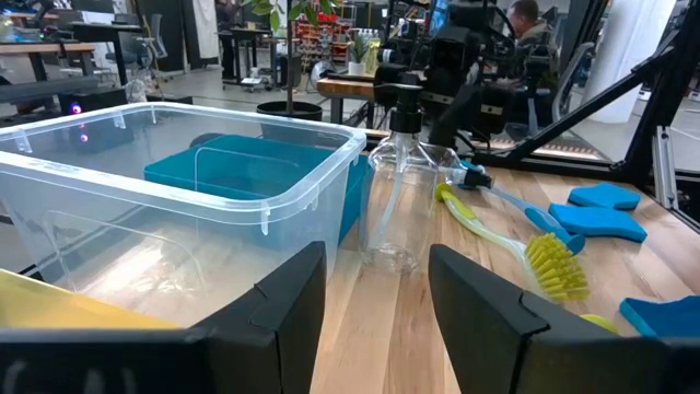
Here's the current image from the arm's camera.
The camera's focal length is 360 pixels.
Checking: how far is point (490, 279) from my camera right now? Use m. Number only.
0.080
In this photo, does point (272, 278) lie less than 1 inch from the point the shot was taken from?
No
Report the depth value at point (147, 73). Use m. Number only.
3.301
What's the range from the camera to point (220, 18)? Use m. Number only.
4.159
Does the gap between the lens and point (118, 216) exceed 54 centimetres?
No
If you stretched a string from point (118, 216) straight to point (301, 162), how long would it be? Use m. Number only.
0.181
